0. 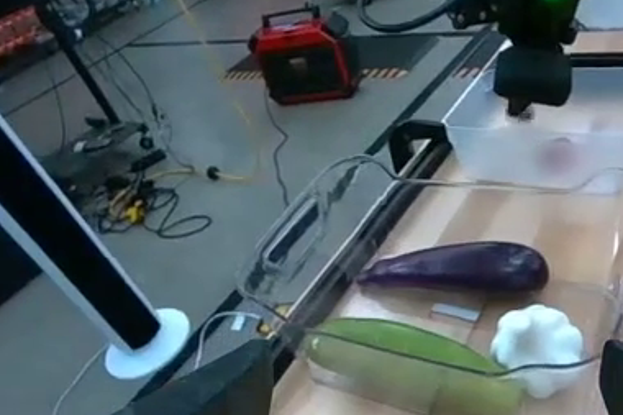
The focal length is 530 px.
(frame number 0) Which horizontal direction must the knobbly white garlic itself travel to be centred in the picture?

left

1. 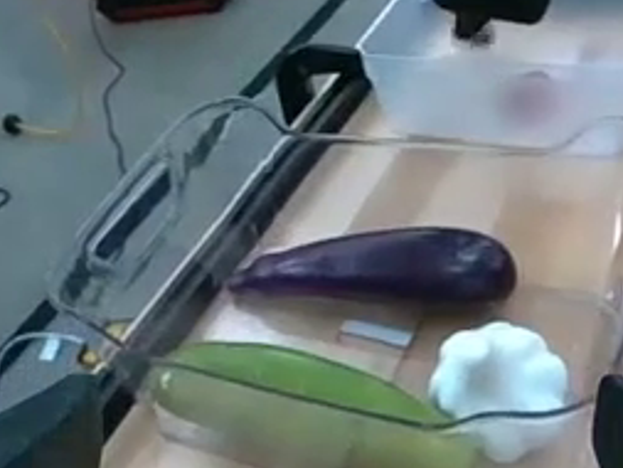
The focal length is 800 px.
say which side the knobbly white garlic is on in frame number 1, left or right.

right

